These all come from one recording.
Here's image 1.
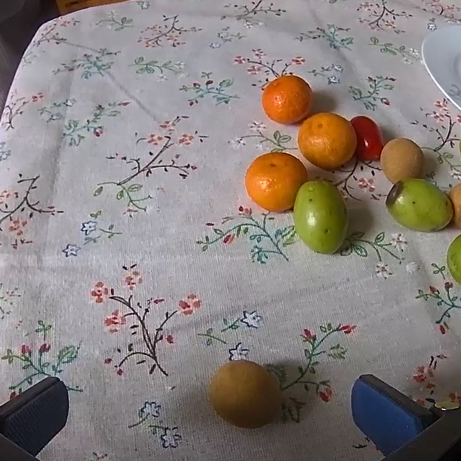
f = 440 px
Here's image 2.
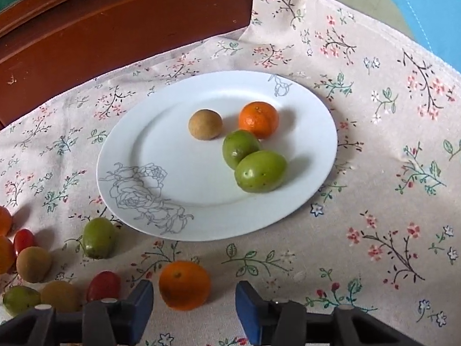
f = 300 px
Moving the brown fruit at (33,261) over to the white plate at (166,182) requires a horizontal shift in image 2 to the right.
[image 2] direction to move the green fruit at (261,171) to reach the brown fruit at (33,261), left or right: left
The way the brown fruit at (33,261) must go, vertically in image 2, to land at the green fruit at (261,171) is up.
